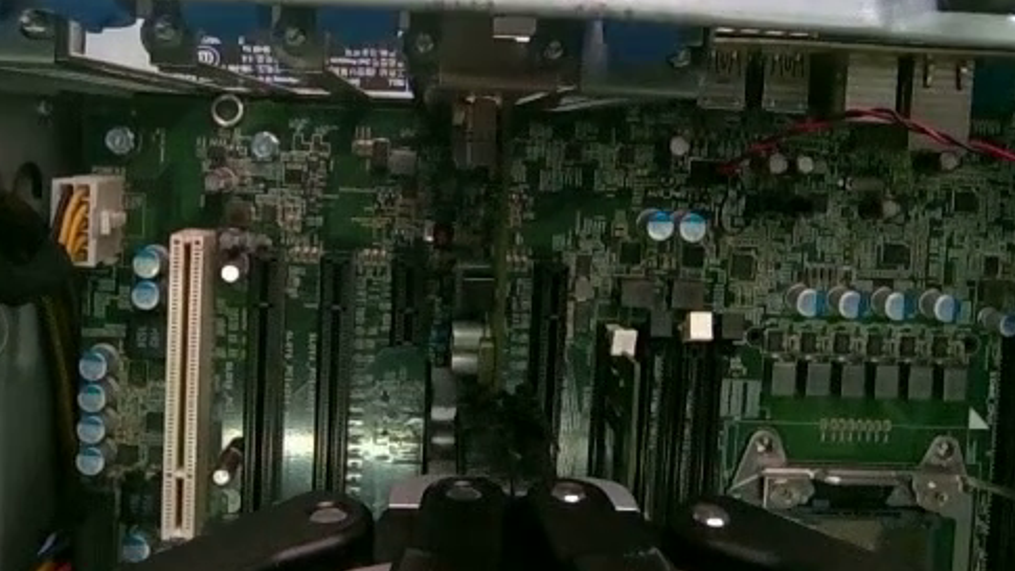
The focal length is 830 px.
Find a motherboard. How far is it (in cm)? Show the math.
Position in the image: (677, 302)
Edge pixels: (84, 319), (1008, 351)
Span in the image = √((1008 - 84)² + (351 - 319)²) = 925 px
Physical span ≈ 27.5 cm
Depth = focal length × physical span / span in the image = 830 × 27.5 / 925 = 24.7 cm
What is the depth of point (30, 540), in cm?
22.6
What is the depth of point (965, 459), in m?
0.25
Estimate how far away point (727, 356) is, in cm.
23.9
